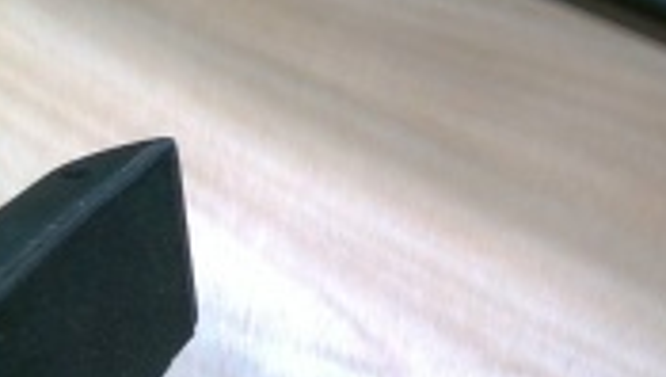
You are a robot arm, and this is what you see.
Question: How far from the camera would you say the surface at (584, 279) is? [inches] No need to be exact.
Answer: 6 in

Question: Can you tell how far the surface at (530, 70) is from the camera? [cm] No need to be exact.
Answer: 18 cm

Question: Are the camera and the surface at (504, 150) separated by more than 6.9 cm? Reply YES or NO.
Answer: YES

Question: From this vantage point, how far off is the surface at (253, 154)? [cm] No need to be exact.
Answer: 16 cm

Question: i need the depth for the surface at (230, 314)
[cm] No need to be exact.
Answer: 14 cm

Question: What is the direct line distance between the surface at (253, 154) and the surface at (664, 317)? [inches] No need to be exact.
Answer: 3 in

